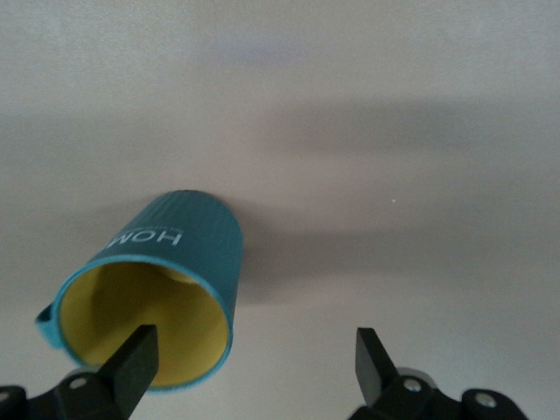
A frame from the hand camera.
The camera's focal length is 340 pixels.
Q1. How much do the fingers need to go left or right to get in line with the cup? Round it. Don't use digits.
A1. Left by three inches

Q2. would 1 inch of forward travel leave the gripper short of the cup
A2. Yes

